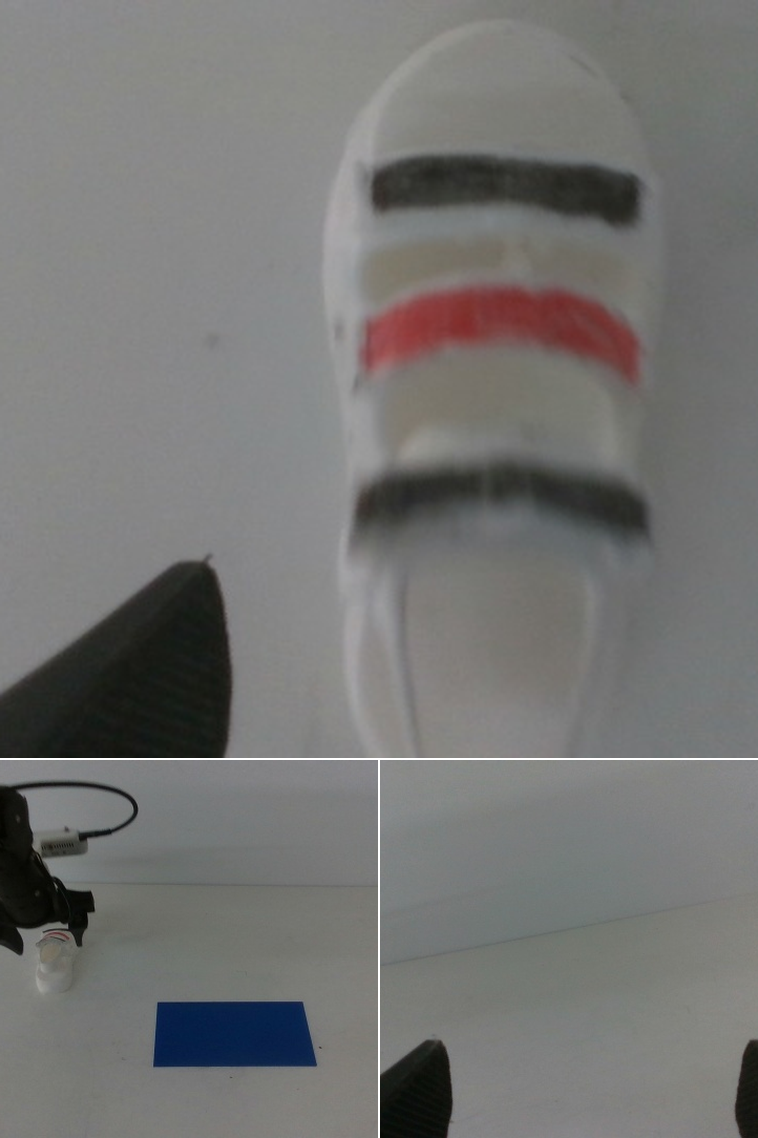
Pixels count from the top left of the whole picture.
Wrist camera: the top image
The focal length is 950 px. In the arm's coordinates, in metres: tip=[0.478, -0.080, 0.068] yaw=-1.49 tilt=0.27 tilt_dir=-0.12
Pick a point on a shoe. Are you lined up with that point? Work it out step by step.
Shoe: pixel (491, 361)
Going straight down, the gripper lands at: (508, 541)
Gap right in the picture ≈ -0.002 m
Gap up in the picture ≈ 0.028 m
Picture right, in the arm's axes = (cos(yaw), sin(yaw)) = (cos(-1.49), sin(-1.49)) = (0.081, -0.997)
Picture up, in the arm's axes = (-sin(yaw), cos(yaw)) = (0.997, 0.081)
Move = gap right * picture right + gap up * picture up = -0.002 * (0.081, -0.997) + 0.028 * (0.997, 0.081) = (0.028, 0.004) m
Target = tip + move = (0.478, -0.080) + (0.028, 0.004) = (0.506, -0.076) m
Length of the move = sqrt(0.028^2 + 0.004^2) = 0.028 m
Lined up (within 0.02 m)? 0.028 >= 0.02, so no
